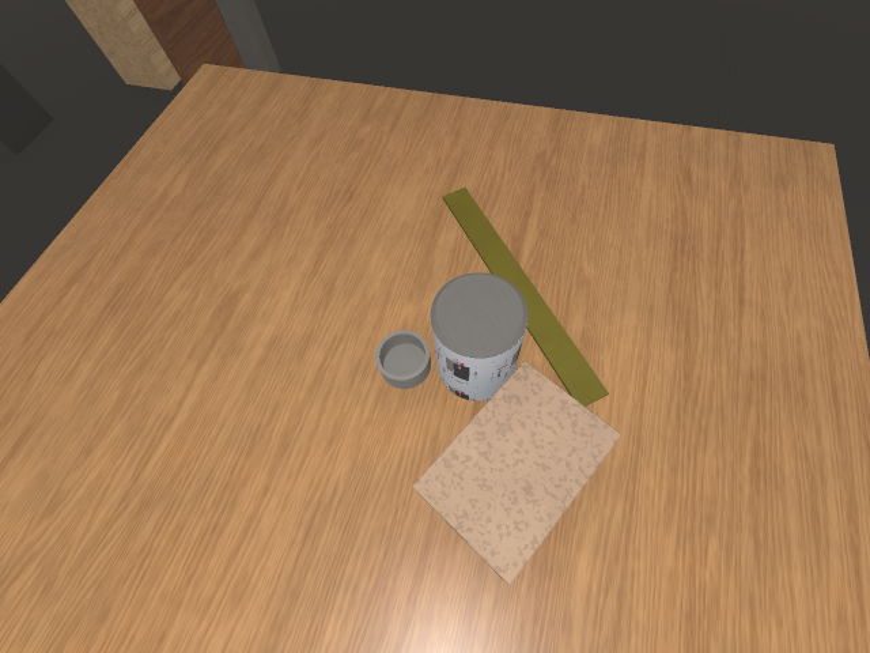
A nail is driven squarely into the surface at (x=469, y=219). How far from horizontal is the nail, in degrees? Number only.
89
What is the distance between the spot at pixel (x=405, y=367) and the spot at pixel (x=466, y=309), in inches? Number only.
4.8
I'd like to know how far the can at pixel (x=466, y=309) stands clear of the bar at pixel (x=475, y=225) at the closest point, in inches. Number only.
1.1
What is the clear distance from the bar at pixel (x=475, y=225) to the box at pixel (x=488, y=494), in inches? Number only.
0.7
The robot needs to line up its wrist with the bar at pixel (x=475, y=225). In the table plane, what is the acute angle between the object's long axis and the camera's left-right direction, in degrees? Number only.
65
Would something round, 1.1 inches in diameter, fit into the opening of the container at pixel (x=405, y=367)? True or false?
True
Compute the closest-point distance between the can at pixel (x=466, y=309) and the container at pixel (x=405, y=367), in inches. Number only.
0.3
